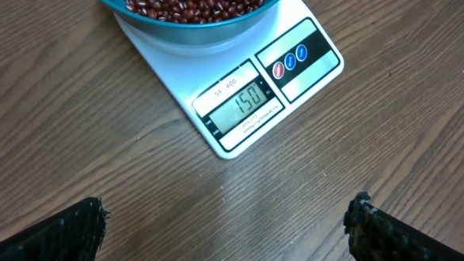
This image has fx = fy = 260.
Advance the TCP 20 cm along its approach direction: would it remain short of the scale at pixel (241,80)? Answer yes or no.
No

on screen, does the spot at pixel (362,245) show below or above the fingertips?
The spot at pixel (362,245) appears below the fingertips in the frame.

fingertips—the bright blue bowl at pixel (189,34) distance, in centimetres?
About 11.1 cm from the bright blue bowl at pixel (189,34).

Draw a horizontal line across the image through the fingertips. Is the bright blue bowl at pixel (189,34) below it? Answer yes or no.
No.

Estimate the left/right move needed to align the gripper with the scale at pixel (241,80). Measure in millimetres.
About 11 mm right, I think.

